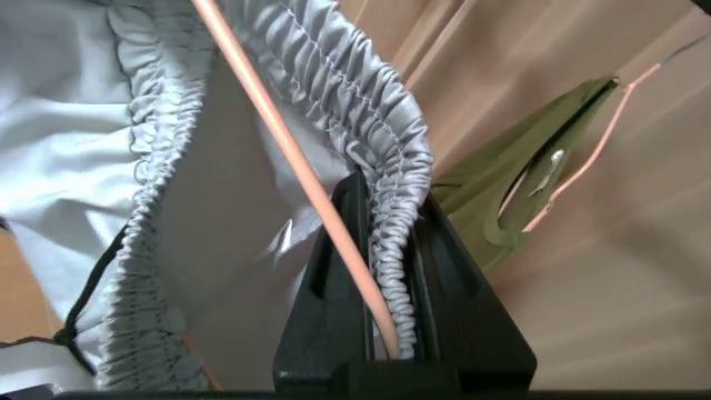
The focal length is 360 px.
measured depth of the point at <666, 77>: 0.41 metres.
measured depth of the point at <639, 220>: 0.47 metres.
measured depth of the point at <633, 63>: 0.43 metres.
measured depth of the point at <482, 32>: 0.56 metres.
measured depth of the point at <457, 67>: 0.61 metres.
